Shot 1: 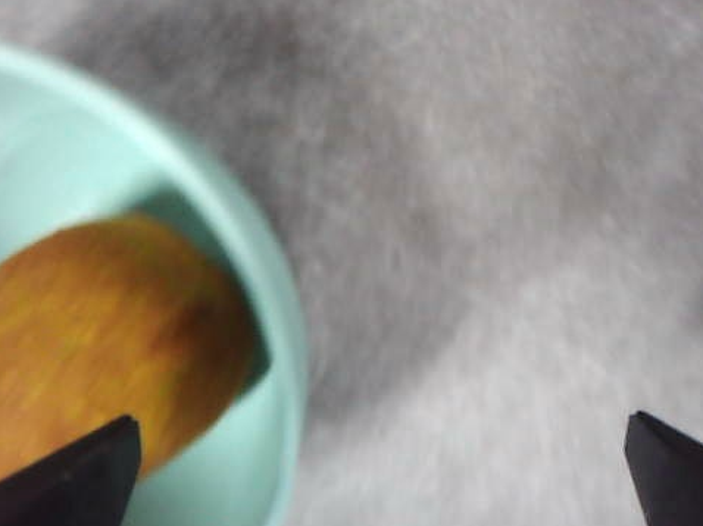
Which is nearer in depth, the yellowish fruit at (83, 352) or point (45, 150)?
Should be the yellowish fruit at (83, 352).
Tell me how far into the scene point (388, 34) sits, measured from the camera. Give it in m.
About 0.150m.
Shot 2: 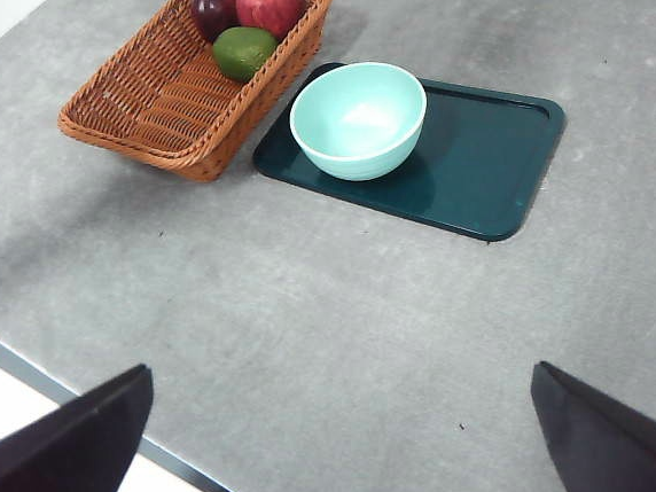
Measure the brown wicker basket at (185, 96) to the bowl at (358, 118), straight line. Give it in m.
~0.218m
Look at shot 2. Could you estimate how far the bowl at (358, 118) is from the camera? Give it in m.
The camera is 0.505m from the bowl at (358, 118).
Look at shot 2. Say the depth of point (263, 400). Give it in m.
The depth is 0.386m.
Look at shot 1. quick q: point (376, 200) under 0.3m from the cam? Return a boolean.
true
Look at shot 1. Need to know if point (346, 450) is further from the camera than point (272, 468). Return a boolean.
true
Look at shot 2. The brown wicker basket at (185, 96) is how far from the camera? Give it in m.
It's about 0.599m away.
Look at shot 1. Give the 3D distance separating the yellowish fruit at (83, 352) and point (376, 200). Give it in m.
Approximately 0.071m.
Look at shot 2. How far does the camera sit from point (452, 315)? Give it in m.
Looks like 0.392m.
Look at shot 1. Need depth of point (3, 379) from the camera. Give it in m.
About 0.127m from the camera.
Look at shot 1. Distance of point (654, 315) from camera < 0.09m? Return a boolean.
false
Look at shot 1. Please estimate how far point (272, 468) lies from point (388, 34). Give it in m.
Just about 0.099m.
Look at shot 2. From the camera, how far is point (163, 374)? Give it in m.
It's 0.416m away.
